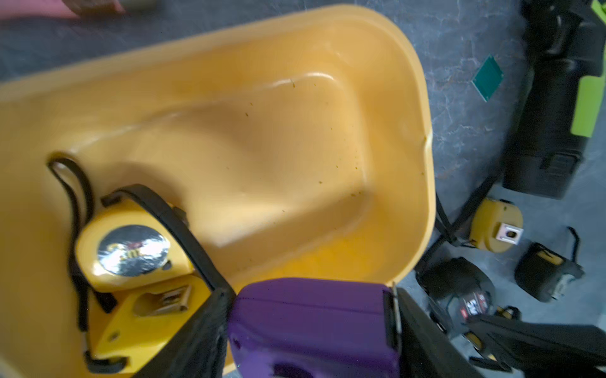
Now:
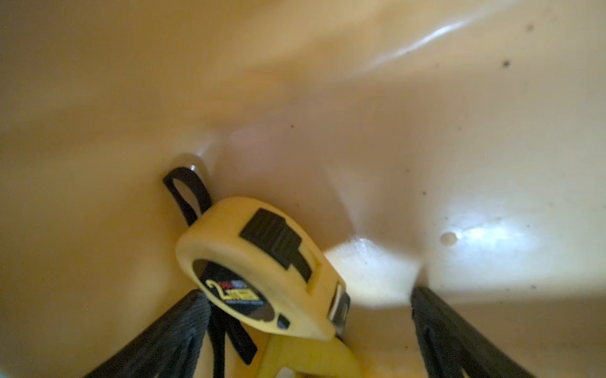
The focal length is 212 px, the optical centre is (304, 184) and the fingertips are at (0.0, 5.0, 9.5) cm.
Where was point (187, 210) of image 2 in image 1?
[66, 188]
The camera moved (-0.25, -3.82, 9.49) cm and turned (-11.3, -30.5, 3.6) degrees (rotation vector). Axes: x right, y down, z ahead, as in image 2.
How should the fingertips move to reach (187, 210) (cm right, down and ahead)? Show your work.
In image 1: (66, 188)
Lens distortion: small
Corrected for the turn = (66, 188) rotated by (11.3, 30.5, -3.6) degrees = (234, 158)
Shift in y = 158 - 210 = -52 px
Pixels from centre = 158 - 184 = -26 px
Depth = (focal length · move down - pixels from centre · move ahead) / shift = (212 · (-3.82) - (-26) · 9.49) / (-52) = (-809.84 - (-246.74)) / (-52) = -563.1 / (-52) = 10.8 cm
Right of the camera = (x - centre x) · depth / focal length = (187 - 304) · 10.8 / 212 = -6.0 cm
Down from the camera = (y - centre y) · depth / focal length = (210 - 184) · 10.8 / 212 = 1.3 cm
From the fingertips = (right, down, depth) - fingertips = (-6.0, 1.3, 10.8) - (0.0, 5.0, 9.5) = (-6.0, -3.7, 1.3) cm
Is that point where the fingertips would close? no
